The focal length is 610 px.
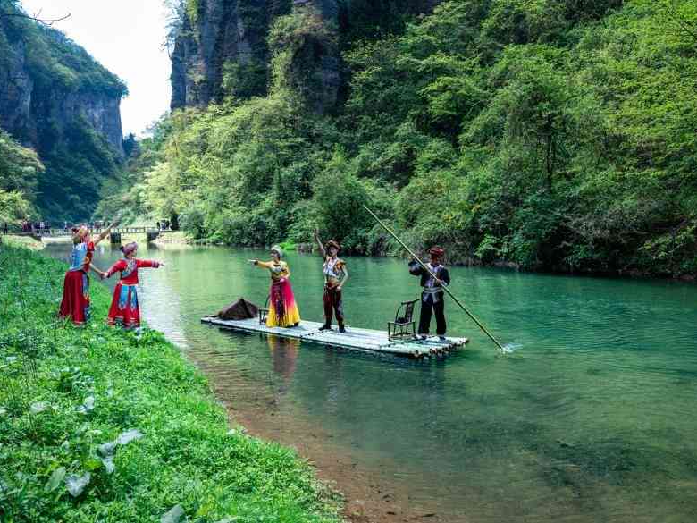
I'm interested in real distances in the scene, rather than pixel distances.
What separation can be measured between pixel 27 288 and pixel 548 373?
12.5 m

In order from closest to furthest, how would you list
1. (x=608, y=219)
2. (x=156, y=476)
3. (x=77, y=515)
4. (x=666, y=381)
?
(x=77, y=515) < (x=156, y=476) < (x=666, y=381) < (x=608, y=219)

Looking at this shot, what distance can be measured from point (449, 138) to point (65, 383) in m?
45.8

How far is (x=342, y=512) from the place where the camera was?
5.84m

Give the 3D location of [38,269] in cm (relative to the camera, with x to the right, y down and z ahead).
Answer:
(-1088, 28, 2166)

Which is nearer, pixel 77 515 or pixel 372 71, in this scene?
pixel 77 515

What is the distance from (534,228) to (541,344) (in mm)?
16633

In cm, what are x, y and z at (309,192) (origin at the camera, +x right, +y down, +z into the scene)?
(-354, -626, 5598)

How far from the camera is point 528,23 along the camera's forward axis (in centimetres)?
4863

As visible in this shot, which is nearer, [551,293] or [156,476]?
[156,476]

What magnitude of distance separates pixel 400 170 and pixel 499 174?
18550 mm

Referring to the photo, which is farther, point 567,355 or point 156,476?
point 567,355

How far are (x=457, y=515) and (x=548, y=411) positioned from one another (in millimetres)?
3635

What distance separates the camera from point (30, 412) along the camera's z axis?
5524 mm

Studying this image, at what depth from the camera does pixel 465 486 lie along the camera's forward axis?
6452 millimetres

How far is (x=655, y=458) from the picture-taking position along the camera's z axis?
283 inches

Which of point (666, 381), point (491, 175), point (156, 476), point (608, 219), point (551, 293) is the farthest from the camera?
point (491, 175)

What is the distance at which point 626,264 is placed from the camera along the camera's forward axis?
26978 millimetres

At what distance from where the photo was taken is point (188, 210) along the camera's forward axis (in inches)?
2589

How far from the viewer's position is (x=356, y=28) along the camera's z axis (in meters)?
64.6

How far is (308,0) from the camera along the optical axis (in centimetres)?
6367

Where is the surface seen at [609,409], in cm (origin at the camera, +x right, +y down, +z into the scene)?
(386, 219, 906)

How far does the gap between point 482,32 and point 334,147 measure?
16.1 metres
